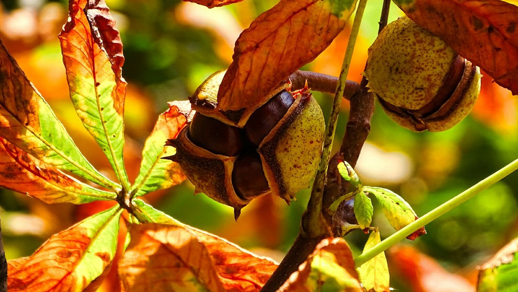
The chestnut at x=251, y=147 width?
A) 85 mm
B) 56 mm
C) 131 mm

B

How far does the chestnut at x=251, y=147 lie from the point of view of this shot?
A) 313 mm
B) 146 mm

A

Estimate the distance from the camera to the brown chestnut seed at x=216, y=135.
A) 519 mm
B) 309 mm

B

